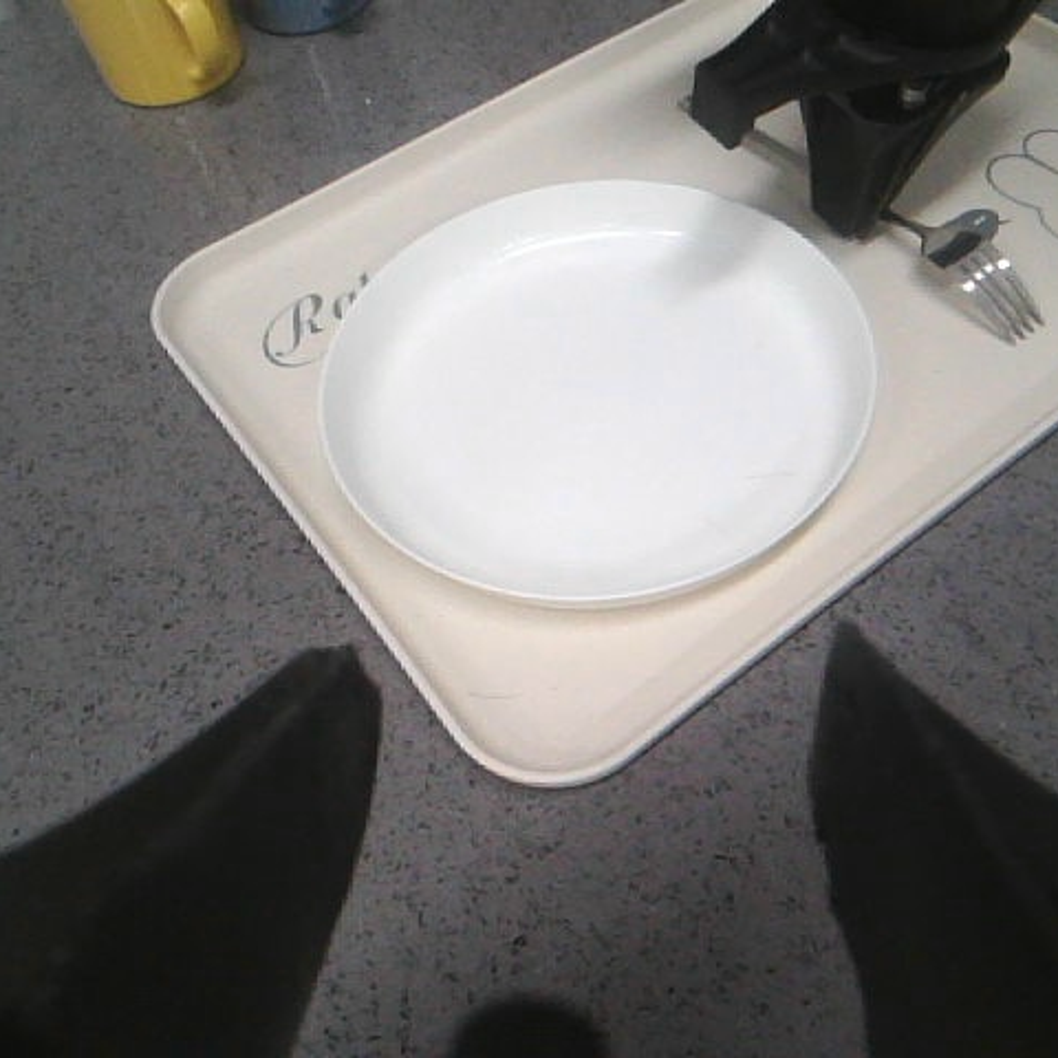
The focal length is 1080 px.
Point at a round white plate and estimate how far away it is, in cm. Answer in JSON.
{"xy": [600, 386], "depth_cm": 37.7}
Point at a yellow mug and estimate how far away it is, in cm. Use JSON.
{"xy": [164, 54], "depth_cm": 48.7}
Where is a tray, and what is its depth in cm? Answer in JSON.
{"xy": [552, 695], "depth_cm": 31.2}
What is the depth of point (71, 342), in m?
0.419
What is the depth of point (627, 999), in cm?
26.3
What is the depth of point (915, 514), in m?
0.337
